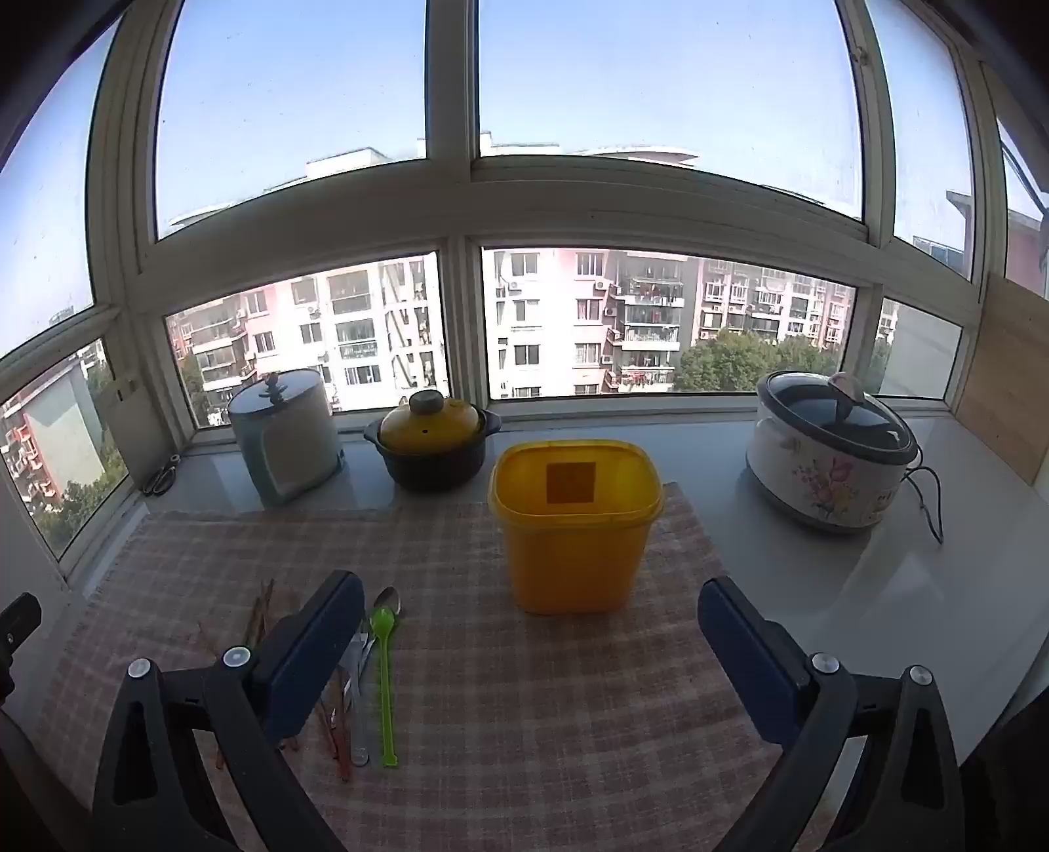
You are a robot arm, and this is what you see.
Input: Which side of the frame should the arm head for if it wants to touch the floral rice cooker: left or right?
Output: Right
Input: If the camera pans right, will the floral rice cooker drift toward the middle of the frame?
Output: Yes
